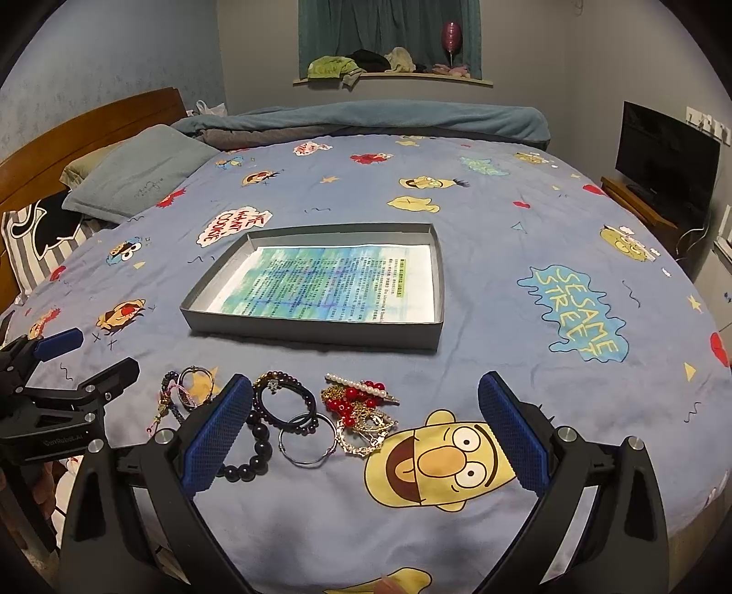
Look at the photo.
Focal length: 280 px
> Which is the more distant of the point at [146, 197] and the pearl hair clip at [361, 388]?
Options: the point at [146, 197] | the pearl hair clip at [361, 388]
the point at [146, 197]
> Measure how far the white charm at [274, 387] and the point at [122, 320] are from each other.
Options: 60 cm | 31 cm | 16 cm | 9 cm
31 cm
> Estimate how far from the lens the white charm at [274, 387] is.
Options: 45 cm | 24 cm | 83 cm
24 cm
> Quick one: depth of the point at [312, 184]?
Options: 65 cm | 34 cm | 18 cm | 9 cm
65 cm
